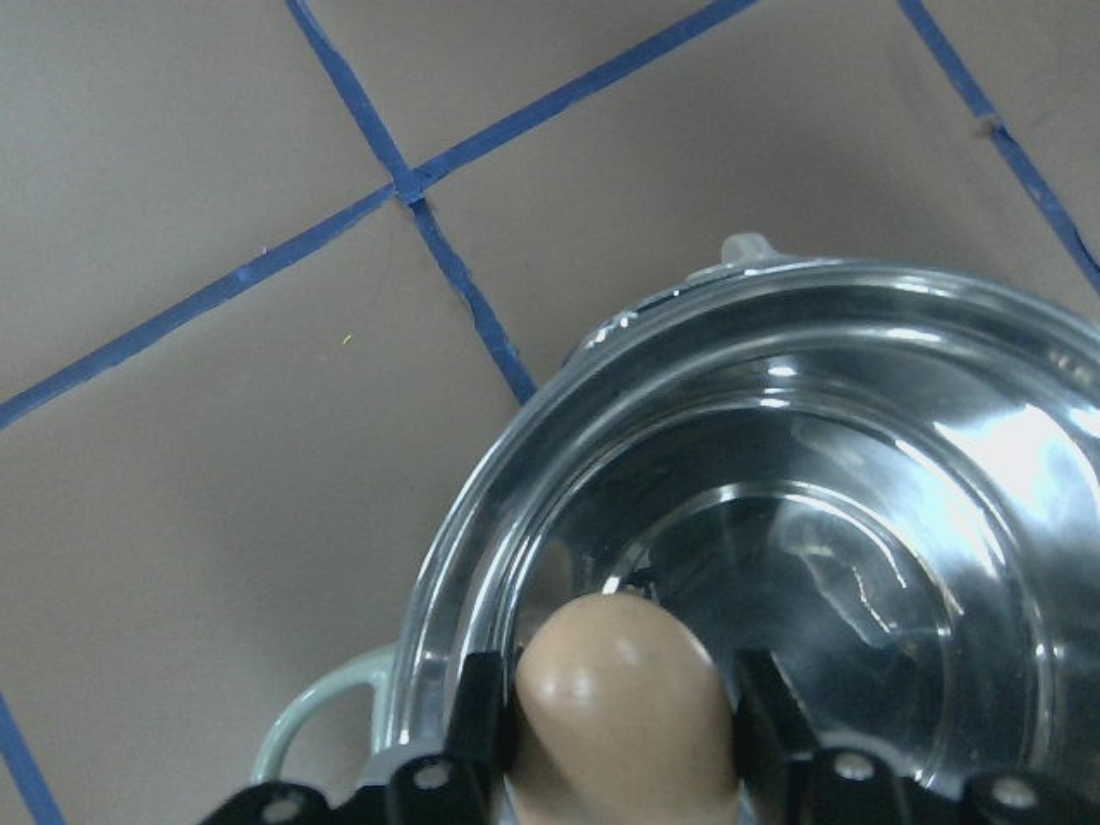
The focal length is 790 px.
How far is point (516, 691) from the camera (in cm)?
14.8
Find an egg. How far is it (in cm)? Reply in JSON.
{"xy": [624, 721], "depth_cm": 13.7}
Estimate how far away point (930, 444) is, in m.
0.241
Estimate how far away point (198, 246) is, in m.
0.329
